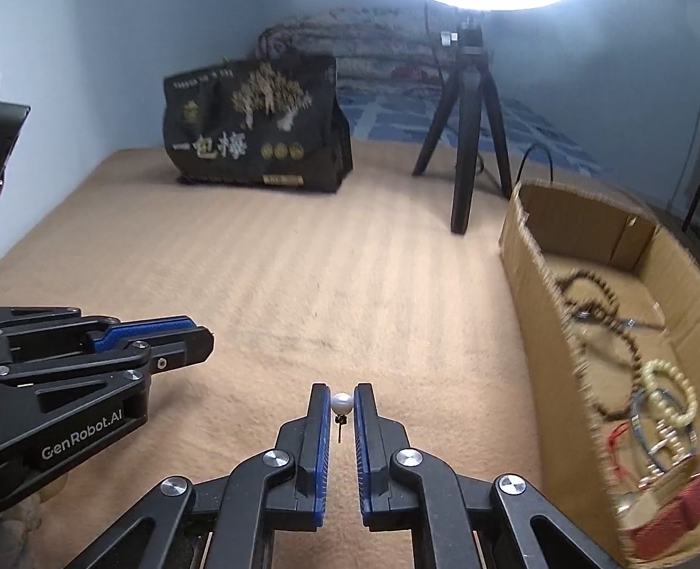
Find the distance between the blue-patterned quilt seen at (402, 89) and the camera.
36.4 inches

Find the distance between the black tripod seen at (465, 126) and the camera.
10.6 inches

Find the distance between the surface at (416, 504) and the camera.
2.5 inches

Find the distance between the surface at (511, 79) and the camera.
46.3 inches

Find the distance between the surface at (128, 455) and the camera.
5.2 inches

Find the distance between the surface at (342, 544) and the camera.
4.3 inches

